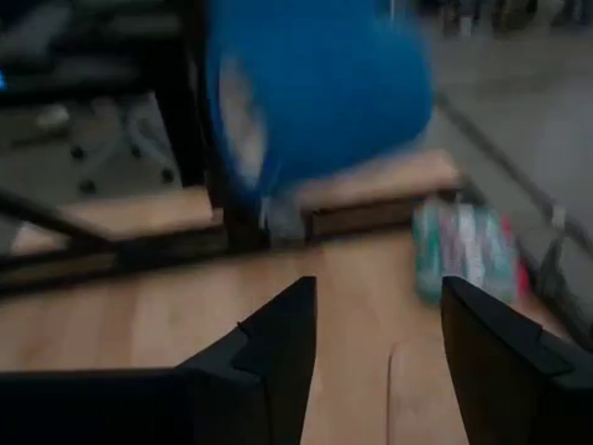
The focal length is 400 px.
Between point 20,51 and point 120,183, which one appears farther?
point 120,183

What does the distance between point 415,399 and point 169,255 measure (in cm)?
37.6

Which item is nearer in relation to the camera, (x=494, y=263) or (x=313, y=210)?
(x=494, y=263)

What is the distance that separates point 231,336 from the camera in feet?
0.24

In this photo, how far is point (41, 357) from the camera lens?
19.84 inches

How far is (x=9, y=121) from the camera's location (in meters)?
2.76

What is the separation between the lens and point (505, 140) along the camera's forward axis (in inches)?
89.27

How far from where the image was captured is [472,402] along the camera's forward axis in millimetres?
83

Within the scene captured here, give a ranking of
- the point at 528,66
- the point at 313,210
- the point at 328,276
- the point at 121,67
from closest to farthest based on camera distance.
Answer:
the point at 328,276, the point at 313,210, the point at 121,67, the point at 528,66

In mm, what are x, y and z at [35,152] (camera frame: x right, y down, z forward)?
(-1495, -402, 2443)

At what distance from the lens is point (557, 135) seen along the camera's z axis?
2273 mm

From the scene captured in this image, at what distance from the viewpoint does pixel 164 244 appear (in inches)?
23.63

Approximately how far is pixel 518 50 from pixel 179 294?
3825 millimetres

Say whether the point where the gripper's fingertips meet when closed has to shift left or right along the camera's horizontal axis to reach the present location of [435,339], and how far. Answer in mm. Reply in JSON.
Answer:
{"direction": "right", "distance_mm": 148}

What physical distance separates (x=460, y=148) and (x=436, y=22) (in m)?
2.44

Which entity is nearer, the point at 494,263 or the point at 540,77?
the point at 494,263

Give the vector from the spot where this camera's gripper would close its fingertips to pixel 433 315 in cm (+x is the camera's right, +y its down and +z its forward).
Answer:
(15.3, 10.0, 38.8)

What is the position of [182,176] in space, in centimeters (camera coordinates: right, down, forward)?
(-27.2, -11.1, 99.5)

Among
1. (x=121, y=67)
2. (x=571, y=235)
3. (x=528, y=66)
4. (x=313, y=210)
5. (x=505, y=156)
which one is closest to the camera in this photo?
(x=313, y=210)

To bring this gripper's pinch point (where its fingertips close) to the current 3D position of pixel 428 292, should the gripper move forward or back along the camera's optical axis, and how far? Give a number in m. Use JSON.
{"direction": "forward", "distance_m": 0.387}

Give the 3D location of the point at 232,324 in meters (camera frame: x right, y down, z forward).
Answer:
(-0.079, 0.128, 0.513)

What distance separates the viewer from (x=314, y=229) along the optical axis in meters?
0.61

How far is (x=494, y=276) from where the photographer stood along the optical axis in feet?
1.56

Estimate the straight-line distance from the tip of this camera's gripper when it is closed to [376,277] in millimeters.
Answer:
456

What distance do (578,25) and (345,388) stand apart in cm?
479.2

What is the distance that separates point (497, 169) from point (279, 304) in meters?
2.27

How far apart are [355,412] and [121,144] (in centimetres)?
237.4
